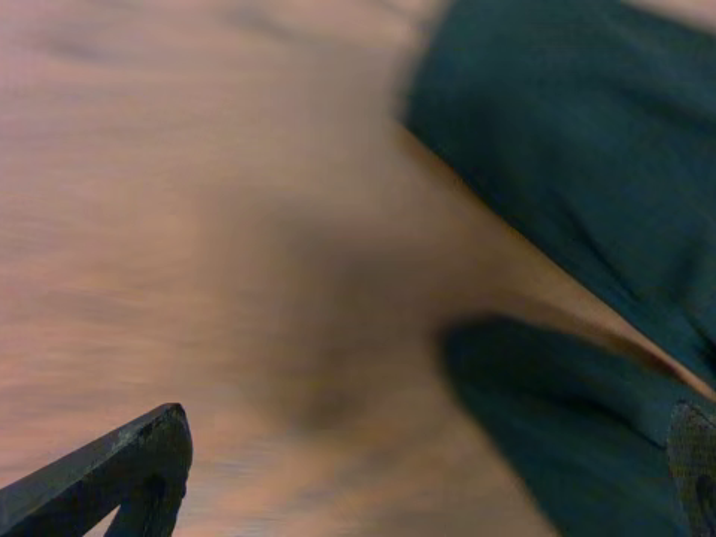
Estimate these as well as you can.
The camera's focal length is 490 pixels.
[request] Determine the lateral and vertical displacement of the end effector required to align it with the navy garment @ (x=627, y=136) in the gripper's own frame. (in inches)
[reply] right 4.1, up 1.1
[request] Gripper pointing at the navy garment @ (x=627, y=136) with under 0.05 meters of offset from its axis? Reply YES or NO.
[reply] NO
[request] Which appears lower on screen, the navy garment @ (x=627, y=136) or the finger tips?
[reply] the finger tips
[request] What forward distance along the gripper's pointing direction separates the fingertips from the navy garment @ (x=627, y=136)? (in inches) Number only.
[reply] 7.2
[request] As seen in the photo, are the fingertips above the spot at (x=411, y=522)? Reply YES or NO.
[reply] YES
